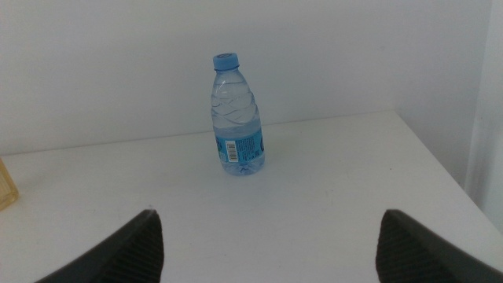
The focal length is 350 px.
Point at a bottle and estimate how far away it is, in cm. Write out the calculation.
Location: (234, 109)
Edges: (224, 53), (246, 175)
Apparent size = √((246 − 224)² + (175 − 53)²) = 124 px
True size ≈ 16.4 cm
Distance from the camera = focal length × true size / apparent size = 350 × 16.4 / 124 = 46.3 cm
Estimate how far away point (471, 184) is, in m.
0.666
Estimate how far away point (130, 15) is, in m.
0.571
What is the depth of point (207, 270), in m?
0.348
